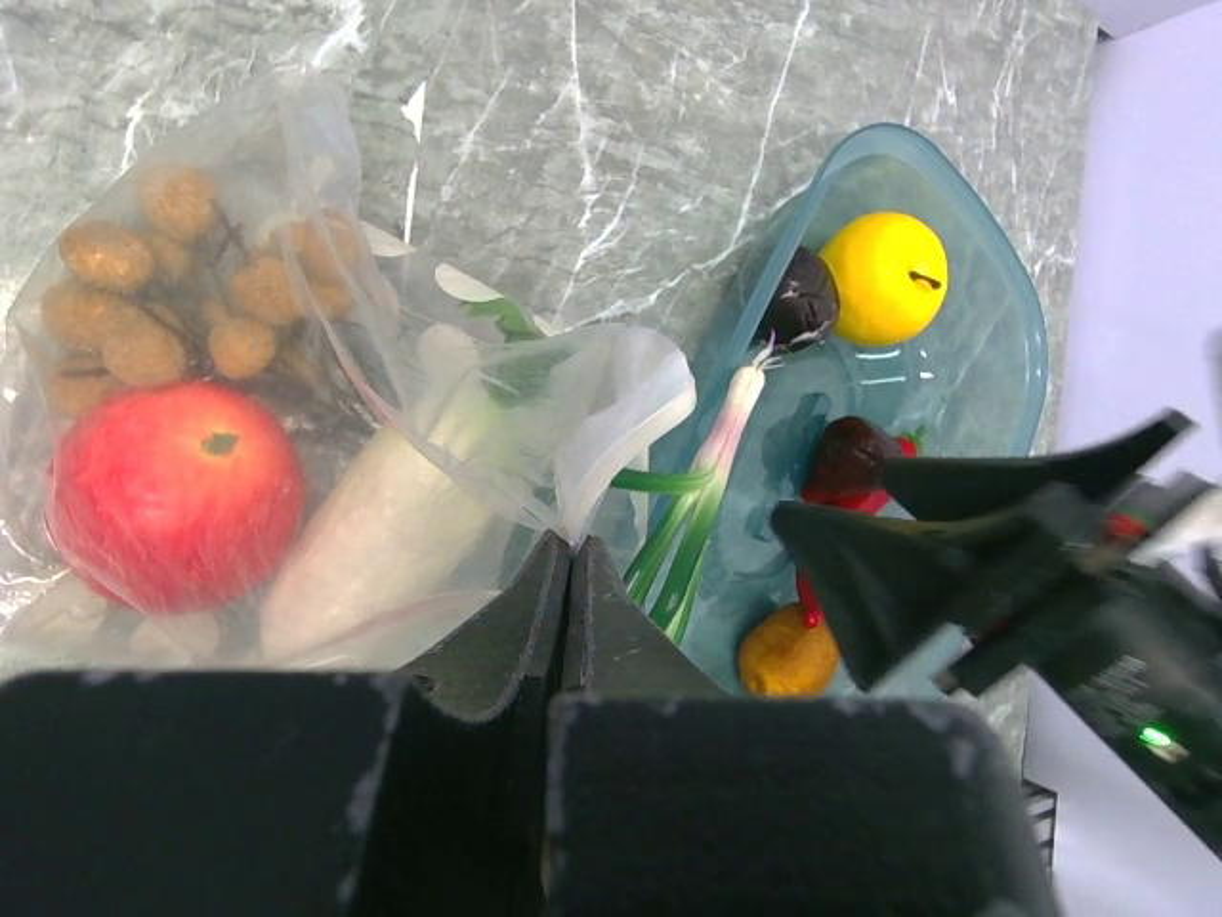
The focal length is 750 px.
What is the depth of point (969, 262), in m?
0.57
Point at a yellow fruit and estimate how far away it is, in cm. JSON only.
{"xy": [888, 266], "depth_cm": 42.8}
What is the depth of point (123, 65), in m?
0.28
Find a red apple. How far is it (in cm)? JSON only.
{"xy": [176, 505], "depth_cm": 23.8}
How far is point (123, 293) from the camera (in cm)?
25.9
